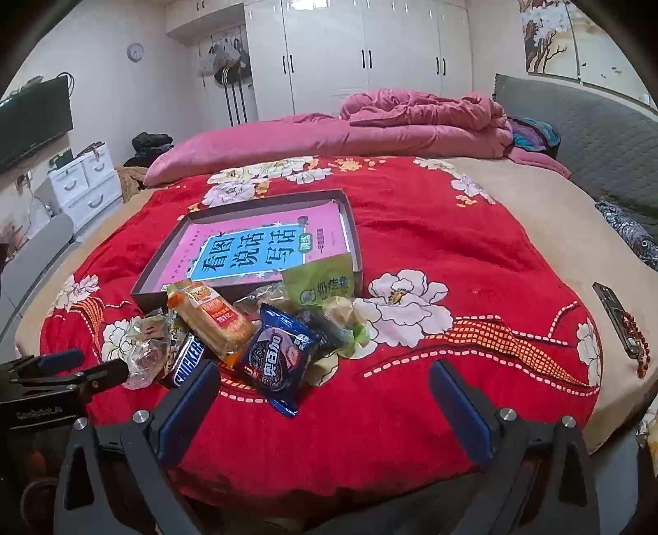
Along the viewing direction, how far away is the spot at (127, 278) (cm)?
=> ~35.0cm
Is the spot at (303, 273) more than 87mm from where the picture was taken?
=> yes
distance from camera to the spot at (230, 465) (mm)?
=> ~158mm
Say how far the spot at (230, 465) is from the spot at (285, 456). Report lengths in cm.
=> ~4.9cm
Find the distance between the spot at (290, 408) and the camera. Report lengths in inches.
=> ~7.3in
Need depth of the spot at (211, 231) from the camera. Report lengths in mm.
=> ~413mm
